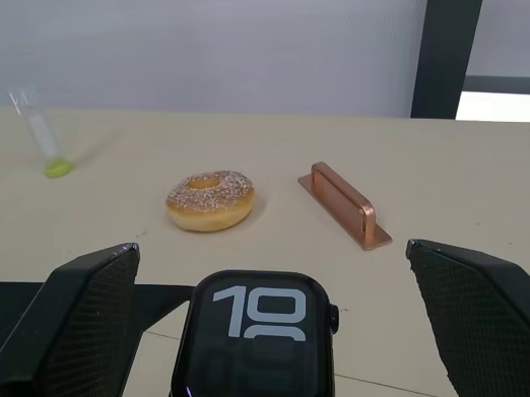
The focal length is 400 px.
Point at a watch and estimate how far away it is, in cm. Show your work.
Position in the image: (254, 352)
Endpoints: (179, 348), (332, 359)
Size in pixels = √((332 - 179)² + (359 - 348)²) = 153 px
Physical size ≈ 3.4 cm
Distance from the camera = focal length · physical size / size in pixels = 400 · 3.4 / 153 = 8.9 cm
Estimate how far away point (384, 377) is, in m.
0.27
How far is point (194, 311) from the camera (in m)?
0.10
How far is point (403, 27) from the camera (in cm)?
66.1
